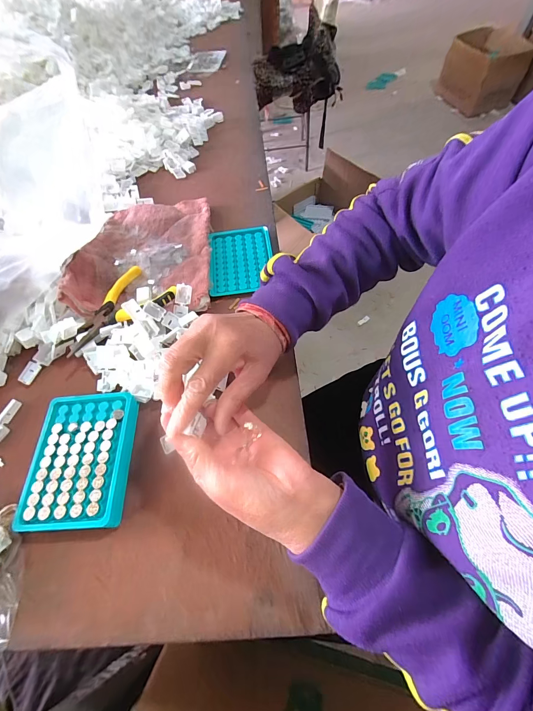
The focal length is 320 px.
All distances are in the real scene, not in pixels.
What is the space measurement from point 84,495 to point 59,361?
0.632 feet

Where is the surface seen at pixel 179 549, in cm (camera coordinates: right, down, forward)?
(-8.2, 17.9, 30.2)

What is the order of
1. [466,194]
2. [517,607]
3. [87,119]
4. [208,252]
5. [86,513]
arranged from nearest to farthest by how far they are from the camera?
1. [517,607]
2. [466,194]
3. [86,513]
4. [208,252]
5. [87,119]

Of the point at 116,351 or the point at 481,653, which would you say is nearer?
the point at 481,653

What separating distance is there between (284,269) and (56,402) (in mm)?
299

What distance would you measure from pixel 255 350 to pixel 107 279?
0.989 feet

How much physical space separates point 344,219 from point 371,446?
0.804 feet

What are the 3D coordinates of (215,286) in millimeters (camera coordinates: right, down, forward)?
(-75, -101, 451)

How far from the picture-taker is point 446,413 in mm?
237

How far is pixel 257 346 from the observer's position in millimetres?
263

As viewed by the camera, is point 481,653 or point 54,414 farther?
point 54,414

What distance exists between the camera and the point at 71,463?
322 millimetres

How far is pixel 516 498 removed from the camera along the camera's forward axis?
0.19 m

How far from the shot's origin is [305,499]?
0.778 feet

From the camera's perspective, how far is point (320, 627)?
0.891 feet

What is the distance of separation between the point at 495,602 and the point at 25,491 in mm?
393

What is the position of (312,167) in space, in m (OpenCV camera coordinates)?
(0.267, -1.122, 1.843)

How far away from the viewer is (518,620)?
0.651ft

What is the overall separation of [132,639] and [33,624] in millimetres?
95

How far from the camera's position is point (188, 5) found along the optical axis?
104.0 centimetres

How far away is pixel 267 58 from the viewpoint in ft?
4.91

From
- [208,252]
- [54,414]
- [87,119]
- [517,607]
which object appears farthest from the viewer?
[87,119]

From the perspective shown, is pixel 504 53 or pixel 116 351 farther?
pixel 504 53
